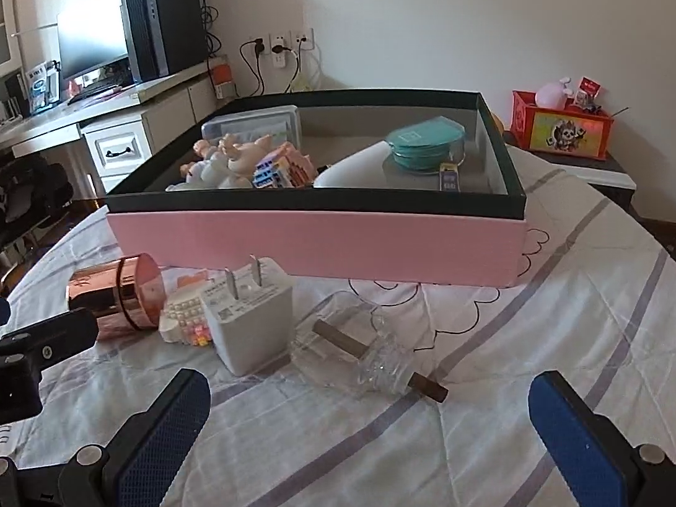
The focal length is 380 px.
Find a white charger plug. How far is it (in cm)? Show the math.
Location: (248, 307)
Endpoints: (211, 334), (292, 295)
Apparent size = sqrt((292 - 211)^2 + (334 - 295)^2) = 90 px
True size ≈ 4.0 cm
Distance = focal length * true size / apparent size = 380 * 4.0 / 90 = 16.9 cm
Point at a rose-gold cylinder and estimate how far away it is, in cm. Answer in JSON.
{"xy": [124, 292], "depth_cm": 17.7}
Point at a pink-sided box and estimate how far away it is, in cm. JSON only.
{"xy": [409, 231], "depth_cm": 20.3}
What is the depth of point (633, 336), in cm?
17.2
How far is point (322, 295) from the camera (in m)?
0.218
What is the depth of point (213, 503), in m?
0.123
